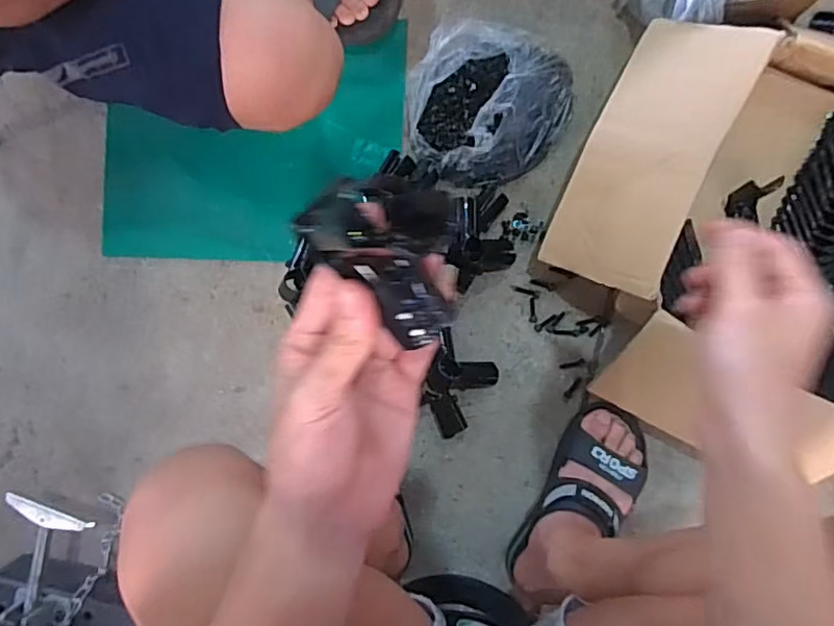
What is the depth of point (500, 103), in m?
0.692
